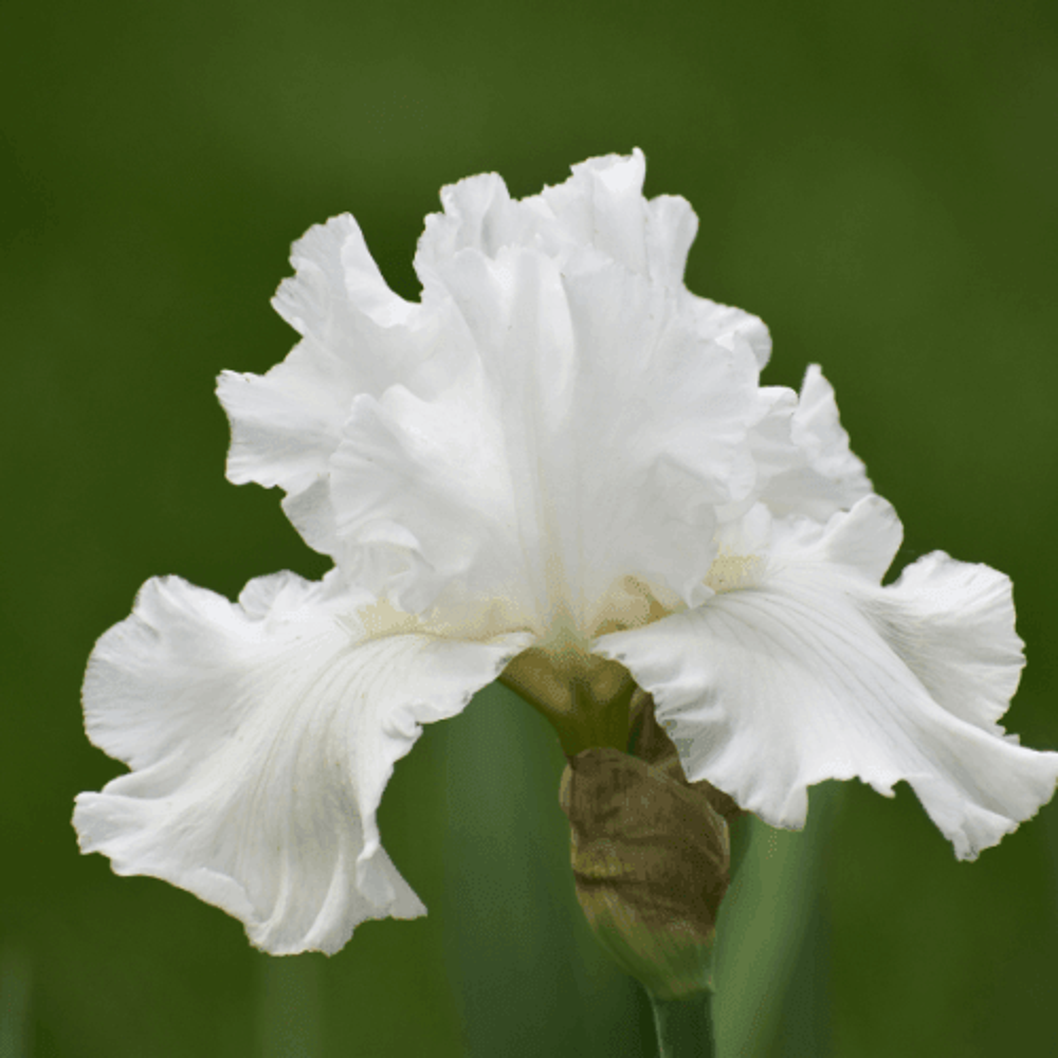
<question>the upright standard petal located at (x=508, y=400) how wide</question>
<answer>about 79 millimetres</answer>
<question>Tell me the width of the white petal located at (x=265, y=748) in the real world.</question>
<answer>about 59 millimetres</answer>
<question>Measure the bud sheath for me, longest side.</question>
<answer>about 39 millimetres</answer>
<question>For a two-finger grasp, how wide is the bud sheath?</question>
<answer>about 24 millimetres</answer>
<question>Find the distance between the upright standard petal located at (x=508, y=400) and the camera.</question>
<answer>about 278 millimetres</answer>
